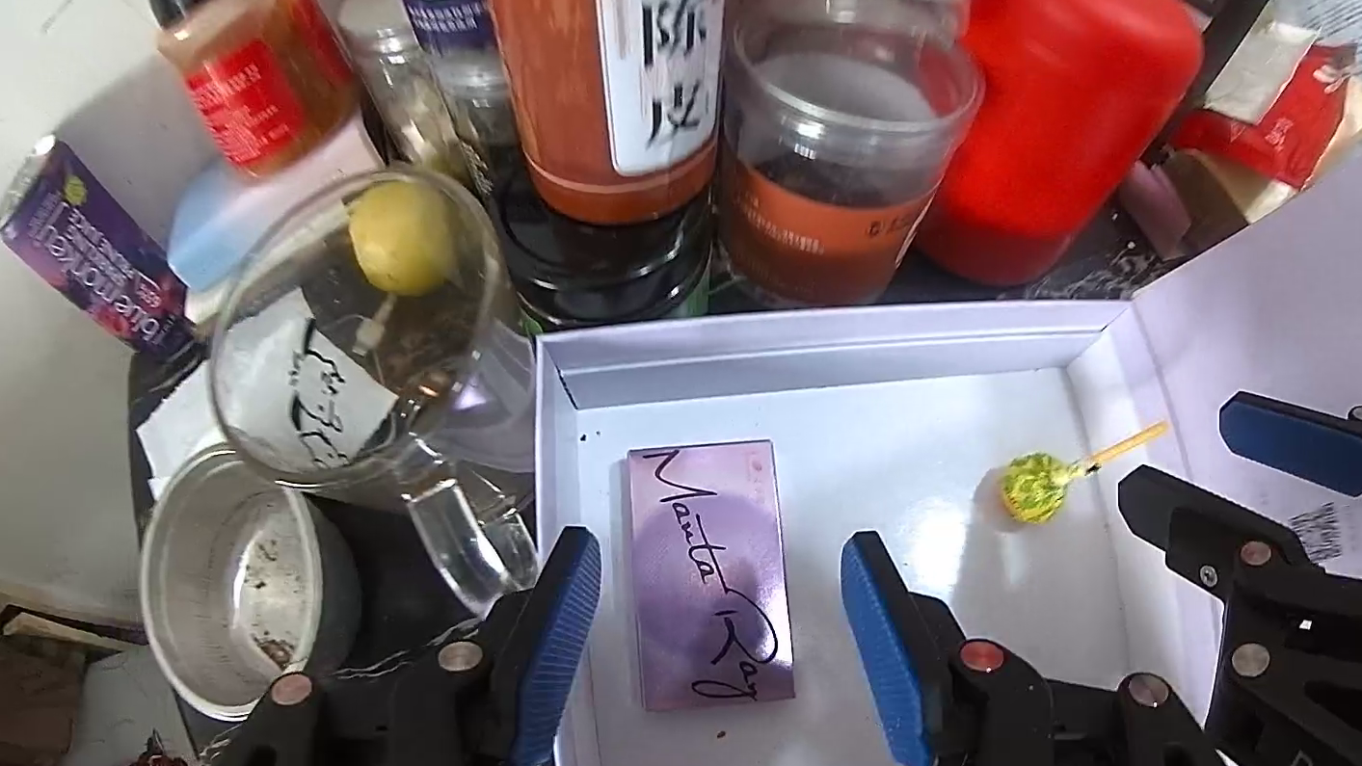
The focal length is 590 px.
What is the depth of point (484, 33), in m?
0.14
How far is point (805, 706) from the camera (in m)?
0.18
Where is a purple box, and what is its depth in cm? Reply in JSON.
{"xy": [708, 572], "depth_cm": 18.4}
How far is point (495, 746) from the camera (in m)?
0.06
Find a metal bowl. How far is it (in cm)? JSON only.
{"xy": [248, 581], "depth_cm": 18.3}
